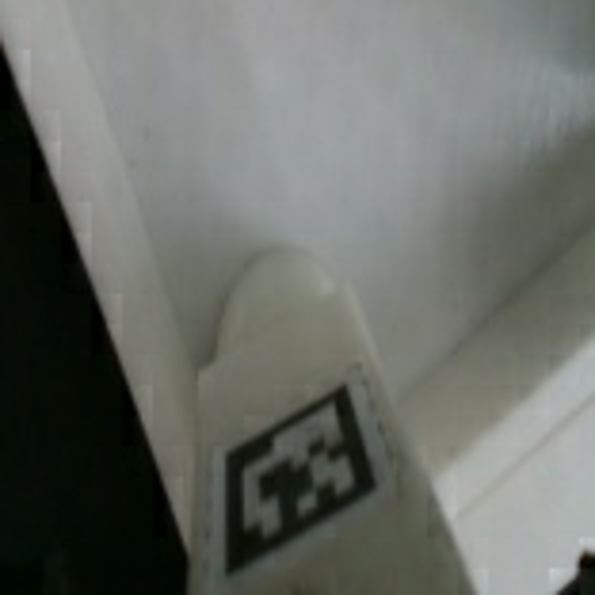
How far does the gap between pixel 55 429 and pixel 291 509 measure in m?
0.084

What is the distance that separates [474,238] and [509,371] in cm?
2.1

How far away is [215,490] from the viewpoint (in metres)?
0.089

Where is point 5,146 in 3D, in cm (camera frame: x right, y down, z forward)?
(-6.4, -1.9, 13.1)

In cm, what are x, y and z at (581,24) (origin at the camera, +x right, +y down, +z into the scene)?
(6.6, -3.6, 14.2)

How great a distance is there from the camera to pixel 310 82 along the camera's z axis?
0.136 meters

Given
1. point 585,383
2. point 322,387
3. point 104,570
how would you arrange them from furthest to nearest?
1. point 104,570
2. point 585,383
3. point 322,387

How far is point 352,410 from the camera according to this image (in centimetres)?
9.0

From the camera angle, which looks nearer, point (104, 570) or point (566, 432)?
point (566, 432)

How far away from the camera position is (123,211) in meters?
0.124

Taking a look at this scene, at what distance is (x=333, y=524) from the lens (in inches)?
3.01

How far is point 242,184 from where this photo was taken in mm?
138

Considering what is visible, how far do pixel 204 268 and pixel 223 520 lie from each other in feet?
0.198

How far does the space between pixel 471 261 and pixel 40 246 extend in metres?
0.101

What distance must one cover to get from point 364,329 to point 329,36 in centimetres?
4.7

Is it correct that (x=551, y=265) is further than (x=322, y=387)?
Yes

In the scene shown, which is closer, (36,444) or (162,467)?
(162,467)

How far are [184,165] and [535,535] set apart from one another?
0.292 feet

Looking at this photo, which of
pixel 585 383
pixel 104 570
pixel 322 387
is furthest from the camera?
pixel 104 570

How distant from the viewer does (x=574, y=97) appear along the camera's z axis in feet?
0.475

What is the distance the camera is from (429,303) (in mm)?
149

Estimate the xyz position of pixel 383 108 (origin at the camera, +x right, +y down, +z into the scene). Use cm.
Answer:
(2.0, -2.5, 14.0)

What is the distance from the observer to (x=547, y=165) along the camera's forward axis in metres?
0.147
